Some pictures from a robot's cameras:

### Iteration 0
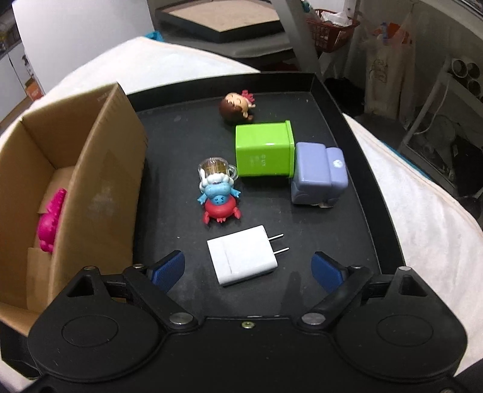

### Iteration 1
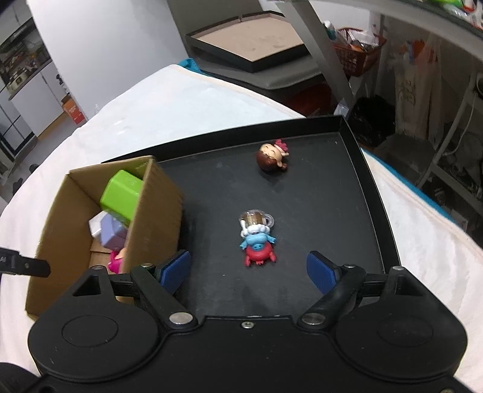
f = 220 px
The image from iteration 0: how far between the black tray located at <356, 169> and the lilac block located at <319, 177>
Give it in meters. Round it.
roughly 0.07 meters
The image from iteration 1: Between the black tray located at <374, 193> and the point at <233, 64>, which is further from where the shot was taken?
the point at <233, 64>
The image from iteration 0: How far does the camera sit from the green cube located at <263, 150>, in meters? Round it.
roughly 0.18 meters
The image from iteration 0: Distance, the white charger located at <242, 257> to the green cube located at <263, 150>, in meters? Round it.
roughly 0.08 meters
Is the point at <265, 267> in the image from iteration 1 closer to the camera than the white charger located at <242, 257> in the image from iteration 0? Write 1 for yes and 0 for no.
0
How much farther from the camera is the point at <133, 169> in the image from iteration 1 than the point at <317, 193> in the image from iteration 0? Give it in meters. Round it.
0.04 meters
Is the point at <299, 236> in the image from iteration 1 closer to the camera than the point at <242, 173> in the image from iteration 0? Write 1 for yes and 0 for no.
0
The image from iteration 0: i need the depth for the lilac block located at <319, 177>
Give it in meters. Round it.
roughly 0.17 meters
